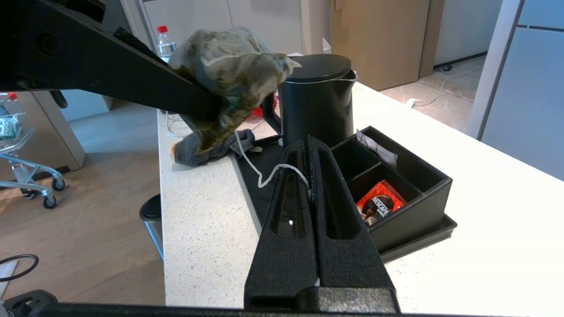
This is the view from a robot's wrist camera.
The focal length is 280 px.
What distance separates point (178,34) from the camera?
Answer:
~179 centimeters.
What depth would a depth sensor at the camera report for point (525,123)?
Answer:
~130 centimeters.
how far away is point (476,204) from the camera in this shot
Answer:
~41 centimeters.
